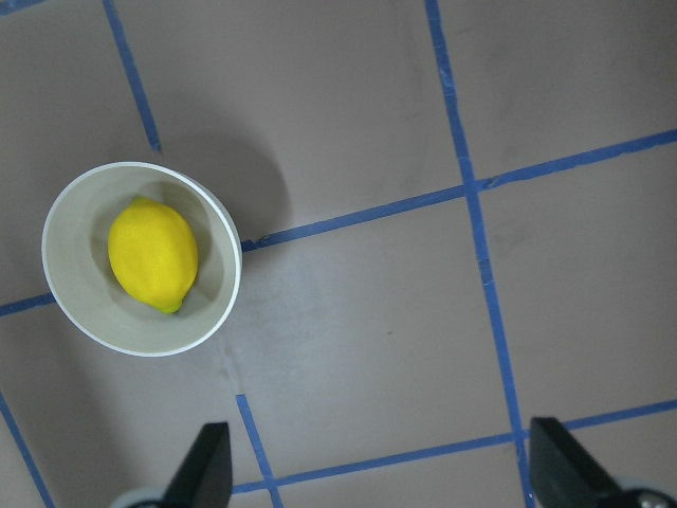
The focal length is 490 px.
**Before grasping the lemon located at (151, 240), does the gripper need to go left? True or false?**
true

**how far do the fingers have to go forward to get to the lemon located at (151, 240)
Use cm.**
22

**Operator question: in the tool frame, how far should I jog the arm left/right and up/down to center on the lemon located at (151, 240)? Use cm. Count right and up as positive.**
-16, 4

